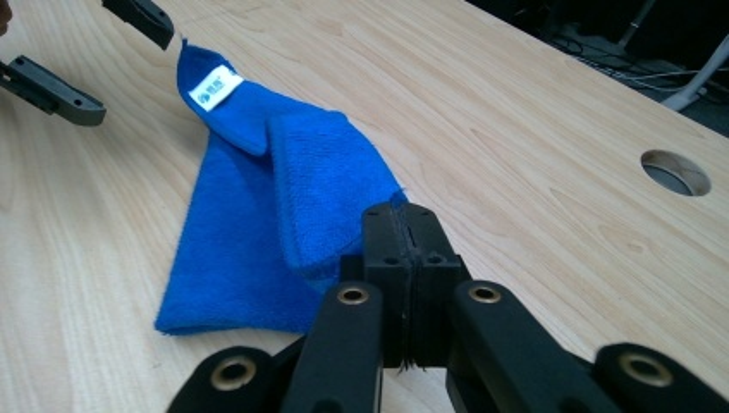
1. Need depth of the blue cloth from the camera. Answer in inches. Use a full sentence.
From the lens, the blue cloth is about 7.9 in away.
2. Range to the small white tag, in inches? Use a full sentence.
The estimated depth of the small white tag from the camera is 9.8 in.
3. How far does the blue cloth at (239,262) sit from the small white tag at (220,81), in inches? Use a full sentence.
A string stretched from the small white tag at (220,81) to the blue cloth at (239,262) would measure 5.0 in.
